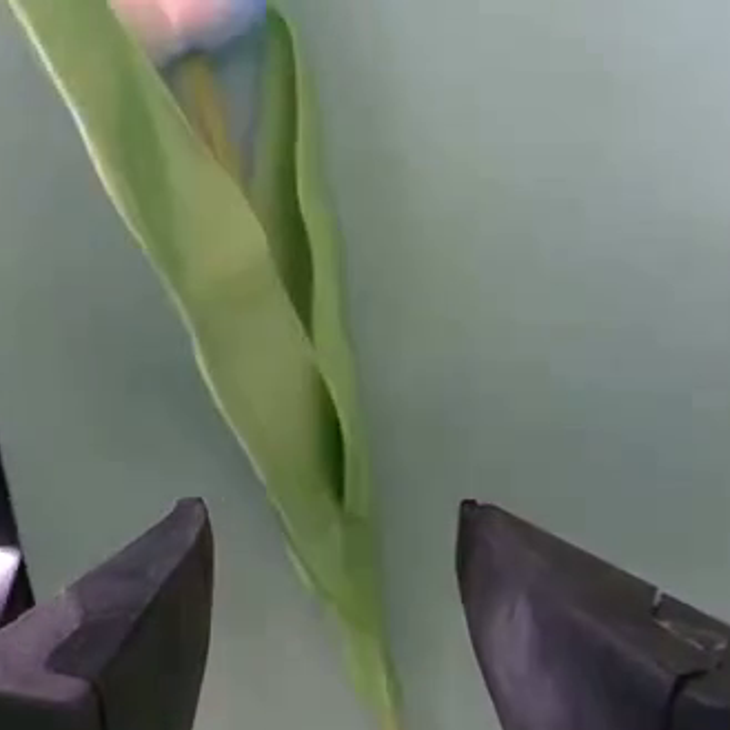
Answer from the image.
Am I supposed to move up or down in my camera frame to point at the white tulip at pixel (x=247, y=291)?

up

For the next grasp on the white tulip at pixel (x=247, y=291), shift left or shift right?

left

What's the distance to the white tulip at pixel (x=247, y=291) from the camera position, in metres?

0.102 meters

